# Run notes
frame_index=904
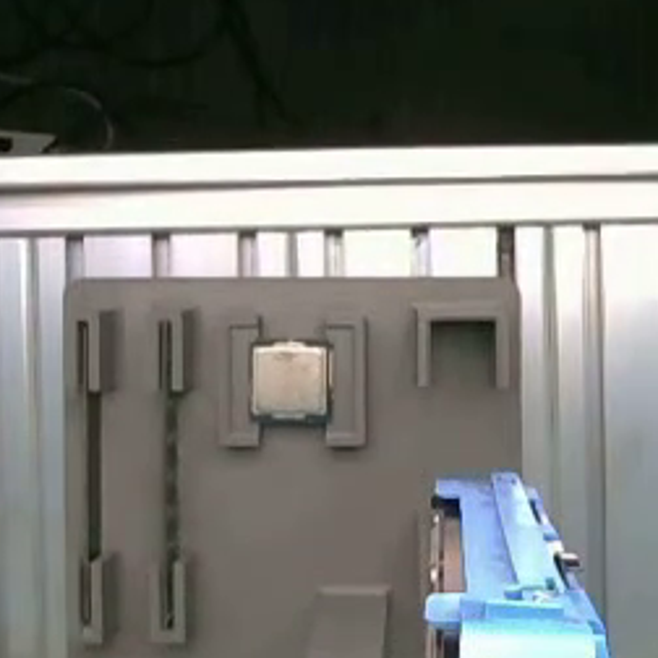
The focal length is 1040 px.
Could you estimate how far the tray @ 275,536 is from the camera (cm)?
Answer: 46.7
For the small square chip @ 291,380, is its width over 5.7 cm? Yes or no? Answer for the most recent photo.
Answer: no
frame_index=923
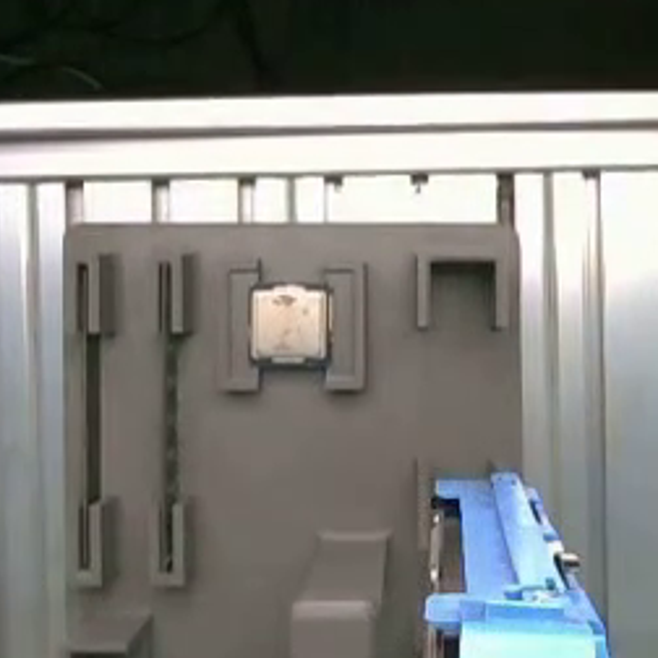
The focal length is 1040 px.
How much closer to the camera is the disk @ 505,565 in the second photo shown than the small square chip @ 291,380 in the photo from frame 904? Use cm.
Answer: 28.7
